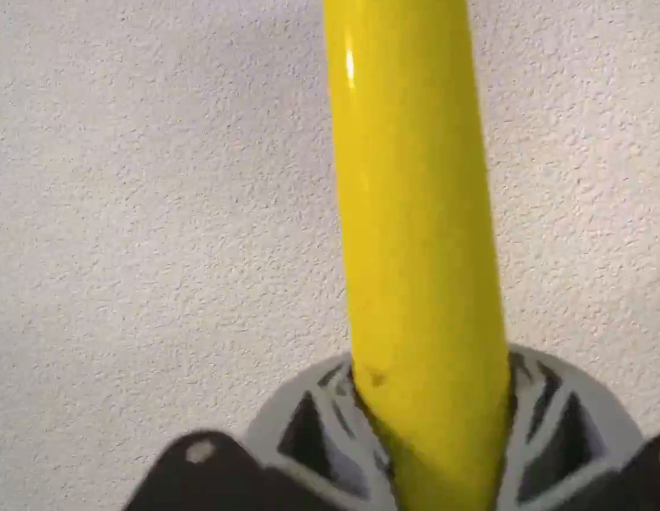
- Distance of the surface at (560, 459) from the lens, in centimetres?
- 8.6 cm
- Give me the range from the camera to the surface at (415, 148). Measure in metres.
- 0.090 m
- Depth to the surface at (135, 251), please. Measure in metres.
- 0.396 m
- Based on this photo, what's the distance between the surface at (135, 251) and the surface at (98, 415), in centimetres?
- 11.9 cm
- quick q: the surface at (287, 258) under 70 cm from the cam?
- yes
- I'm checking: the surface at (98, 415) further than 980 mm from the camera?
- no
